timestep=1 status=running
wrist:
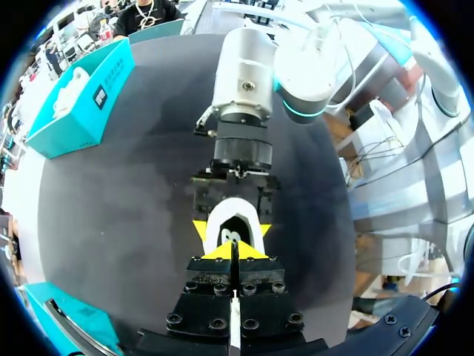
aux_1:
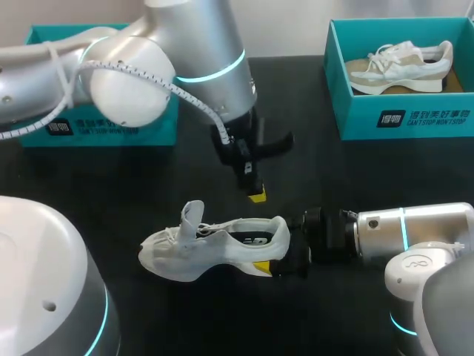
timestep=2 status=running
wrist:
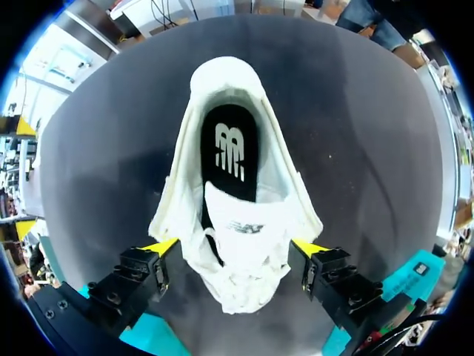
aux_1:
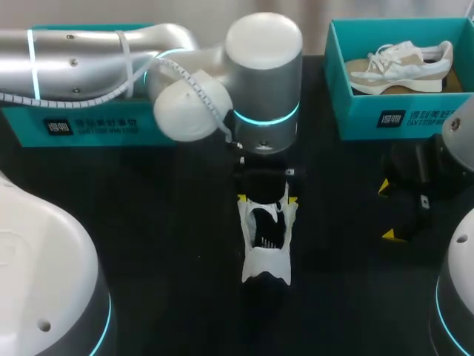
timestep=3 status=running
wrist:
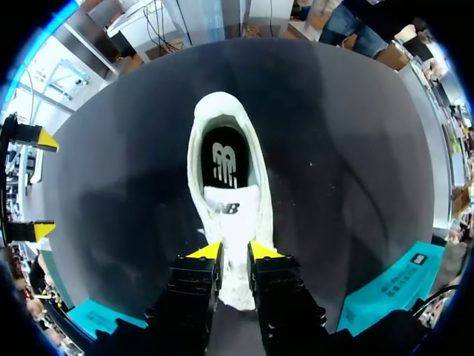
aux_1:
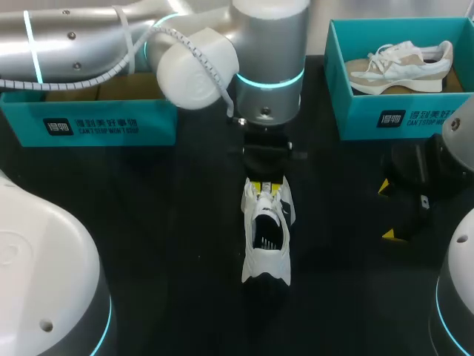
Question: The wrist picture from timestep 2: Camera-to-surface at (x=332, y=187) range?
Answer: 0.196m

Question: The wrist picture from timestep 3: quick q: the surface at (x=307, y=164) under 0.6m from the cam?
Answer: yep

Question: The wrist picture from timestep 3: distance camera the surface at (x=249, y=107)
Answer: 0.250m

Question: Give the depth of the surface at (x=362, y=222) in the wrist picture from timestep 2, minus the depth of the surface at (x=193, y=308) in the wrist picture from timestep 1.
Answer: 0.142m

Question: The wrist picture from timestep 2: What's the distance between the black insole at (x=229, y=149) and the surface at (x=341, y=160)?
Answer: 0.167m

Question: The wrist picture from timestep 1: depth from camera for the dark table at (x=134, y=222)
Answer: 0.249m

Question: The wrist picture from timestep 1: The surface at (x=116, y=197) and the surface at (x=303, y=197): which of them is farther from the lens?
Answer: the surface at (x=303, y=197)

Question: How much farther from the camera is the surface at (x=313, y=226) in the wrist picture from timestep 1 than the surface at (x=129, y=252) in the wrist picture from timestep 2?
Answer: 0.241m

